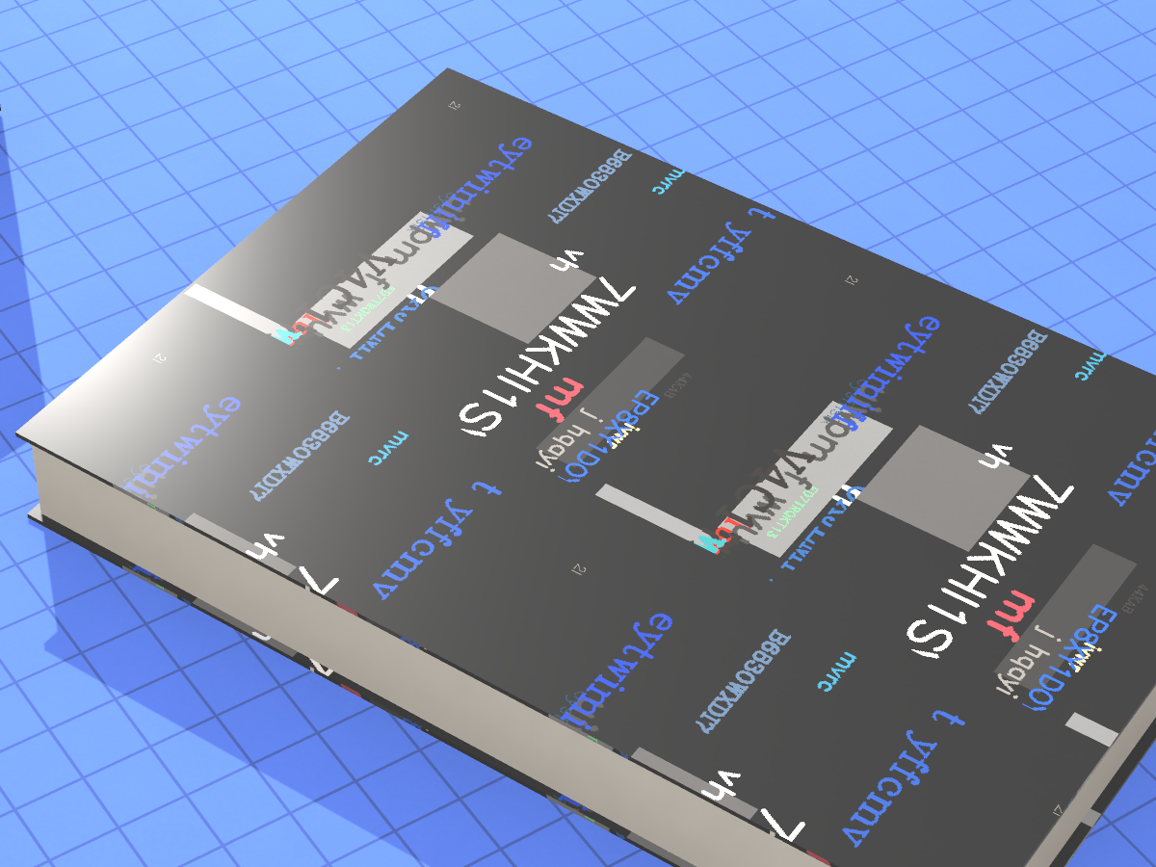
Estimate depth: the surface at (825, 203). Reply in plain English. The depth of the surface at (825, 203) is 61.9 centimetres.
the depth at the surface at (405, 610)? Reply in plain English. The distance from the camera to the surface at (405, 610) is 50.7 centimetres.
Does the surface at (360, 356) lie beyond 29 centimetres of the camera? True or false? True
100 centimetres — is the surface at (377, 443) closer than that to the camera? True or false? True
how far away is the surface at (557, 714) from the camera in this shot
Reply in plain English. From the look of it, the surface at (557, 714) is 49.2 centimetres from the camera.
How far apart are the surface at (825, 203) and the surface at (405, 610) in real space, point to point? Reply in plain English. The distance of the surface at (825, 203) from the surface at (405, 610) is about 15.6 centimetres.
